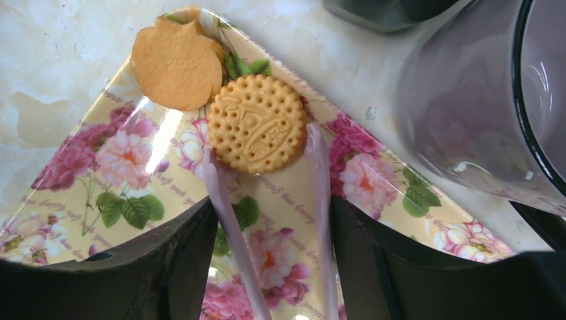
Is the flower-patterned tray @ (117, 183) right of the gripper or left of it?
left
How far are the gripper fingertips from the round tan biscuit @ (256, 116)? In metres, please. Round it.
0.04 m
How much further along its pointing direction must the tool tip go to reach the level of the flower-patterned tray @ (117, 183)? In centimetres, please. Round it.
1 cm
